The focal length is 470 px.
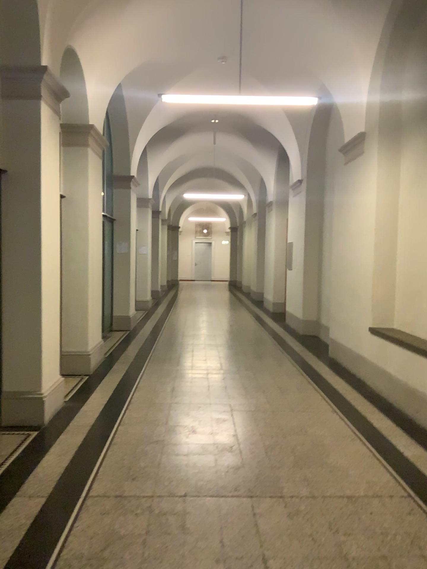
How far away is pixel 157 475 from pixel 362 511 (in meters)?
1.29

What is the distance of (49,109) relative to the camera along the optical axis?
412 centimetres

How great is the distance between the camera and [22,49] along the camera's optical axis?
3.95 meters

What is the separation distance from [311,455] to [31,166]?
327 centimetres

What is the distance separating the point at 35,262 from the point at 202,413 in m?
2.00

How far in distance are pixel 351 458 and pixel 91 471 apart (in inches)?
73.1

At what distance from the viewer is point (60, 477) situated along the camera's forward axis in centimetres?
307

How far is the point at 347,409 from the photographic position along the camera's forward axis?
4.50 metres

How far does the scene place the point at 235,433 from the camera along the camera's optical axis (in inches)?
152

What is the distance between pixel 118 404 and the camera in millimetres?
4527

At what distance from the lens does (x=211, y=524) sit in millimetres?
2594

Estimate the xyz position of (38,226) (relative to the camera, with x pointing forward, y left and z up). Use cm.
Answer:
(409, 151, 45)

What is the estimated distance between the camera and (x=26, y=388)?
163 inches

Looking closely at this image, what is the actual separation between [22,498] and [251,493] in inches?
54.2

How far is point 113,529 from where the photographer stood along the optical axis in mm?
2527

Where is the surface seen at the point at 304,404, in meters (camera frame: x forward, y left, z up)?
(4.62, -0.90, -1.24)

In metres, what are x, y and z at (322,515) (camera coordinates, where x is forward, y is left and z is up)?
(2.70, -0.63, -1.36)
